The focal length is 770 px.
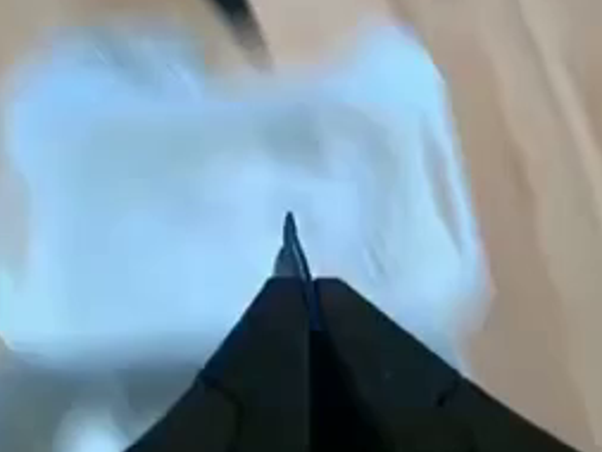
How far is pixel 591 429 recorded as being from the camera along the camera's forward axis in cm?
36.6

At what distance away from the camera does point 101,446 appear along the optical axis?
29.5 cm

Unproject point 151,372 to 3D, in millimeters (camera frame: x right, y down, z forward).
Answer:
(-59, 57, 300)

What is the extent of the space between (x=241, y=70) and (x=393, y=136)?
10.5cm

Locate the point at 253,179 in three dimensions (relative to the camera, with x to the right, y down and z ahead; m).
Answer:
(-0.026, -0.025, 0.404)

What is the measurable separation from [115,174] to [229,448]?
1.191 ft

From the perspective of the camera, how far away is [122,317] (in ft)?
1.232

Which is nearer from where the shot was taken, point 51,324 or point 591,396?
point 51,324

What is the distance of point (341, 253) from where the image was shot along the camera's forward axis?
1.270ft

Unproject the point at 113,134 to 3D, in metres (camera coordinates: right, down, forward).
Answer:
(-0.097, -0.047, 0.387)

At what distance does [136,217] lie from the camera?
1.313 feet

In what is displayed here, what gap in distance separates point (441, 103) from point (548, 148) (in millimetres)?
107

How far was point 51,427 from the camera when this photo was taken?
0.321 m

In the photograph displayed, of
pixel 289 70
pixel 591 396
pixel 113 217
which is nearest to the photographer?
pixel 591 396

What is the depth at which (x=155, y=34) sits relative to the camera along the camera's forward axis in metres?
0.457

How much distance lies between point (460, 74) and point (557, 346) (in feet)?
0.532

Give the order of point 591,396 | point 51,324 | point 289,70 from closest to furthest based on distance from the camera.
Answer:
point 51,324
point 591,396
point 289,70

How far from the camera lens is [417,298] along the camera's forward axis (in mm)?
376

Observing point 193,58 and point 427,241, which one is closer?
point 427,241

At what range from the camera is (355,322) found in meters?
0.091

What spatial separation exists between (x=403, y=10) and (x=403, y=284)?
182 millimetres

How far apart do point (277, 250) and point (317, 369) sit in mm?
302

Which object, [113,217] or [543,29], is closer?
[113,217]
